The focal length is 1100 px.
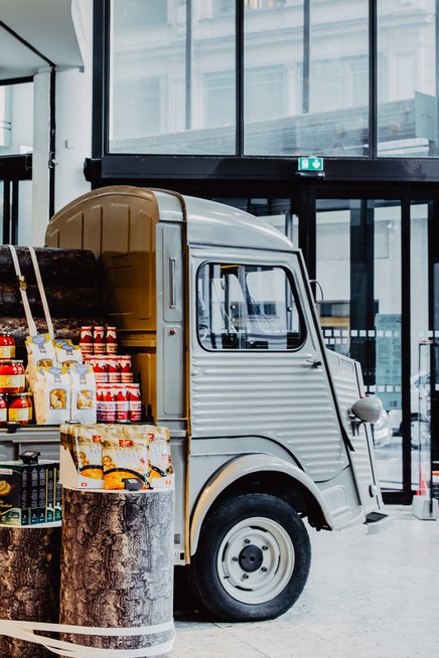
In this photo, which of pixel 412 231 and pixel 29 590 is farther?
pixel 412 231

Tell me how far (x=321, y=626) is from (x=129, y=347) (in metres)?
1.78

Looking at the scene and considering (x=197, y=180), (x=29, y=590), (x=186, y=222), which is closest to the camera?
(x=29, y=590)

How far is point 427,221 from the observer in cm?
1074

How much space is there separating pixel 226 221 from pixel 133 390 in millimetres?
1095

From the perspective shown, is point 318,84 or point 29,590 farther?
point 318,84

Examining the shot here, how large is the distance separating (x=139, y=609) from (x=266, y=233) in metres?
2.88

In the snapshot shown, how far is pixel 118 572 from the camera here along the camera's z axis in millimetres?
3859

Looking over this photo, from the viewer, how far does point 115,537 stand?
3855 mm

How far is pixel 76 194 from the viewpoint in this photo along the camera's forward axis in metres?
10.5

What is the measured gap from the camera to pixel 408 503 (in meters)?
10.6

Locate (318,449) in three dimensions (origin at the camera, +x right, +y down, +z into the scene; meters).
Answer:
(0.54, 0.66, 6.15)

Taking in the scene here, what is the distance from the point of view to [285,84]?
10.8m

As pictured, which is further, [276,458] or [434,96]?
[434,96]

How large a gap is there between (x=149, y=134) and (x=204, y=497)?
5.74 metres

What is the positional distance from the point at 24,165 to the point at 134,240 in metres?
5.87

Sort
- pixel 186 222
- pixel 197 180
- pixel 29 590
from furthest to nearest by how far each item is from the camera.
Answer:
1. pixel 197 180
2. pixel 186 222
3. pixel 29 590

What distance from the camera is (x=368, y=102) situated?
35.4ft

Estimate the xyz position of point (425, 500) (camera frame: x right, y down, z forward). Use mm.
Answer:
(1802, 1503, 9889)

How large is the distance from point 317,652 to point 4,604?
1.89 metres

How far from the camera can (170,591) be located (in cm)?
403

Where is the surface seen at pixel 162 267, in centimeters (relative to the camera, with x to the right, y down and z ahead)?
(-30, -32, 571)

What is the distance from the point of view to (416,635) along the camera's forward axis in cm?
577
